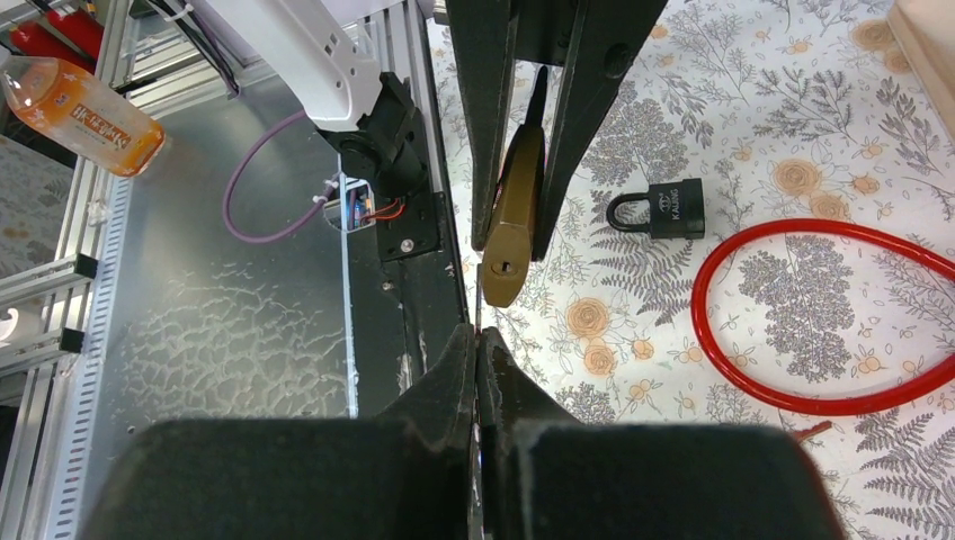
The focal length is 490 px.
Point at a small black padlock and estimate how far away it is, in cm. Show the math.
Location: (678, 219)
Edges: (607, 208), (703, 208)
Size in pixels = 703 - 607 = 96 px
Actual size ~ 8.7 cm
Depth = focal length * actual size / size in pixels = 490 * 8.7 / 96 = 44.4 cm
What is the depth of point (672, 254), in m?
0.46
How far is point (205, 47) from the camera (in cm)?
67.5
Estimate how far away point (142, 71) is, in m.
0.81
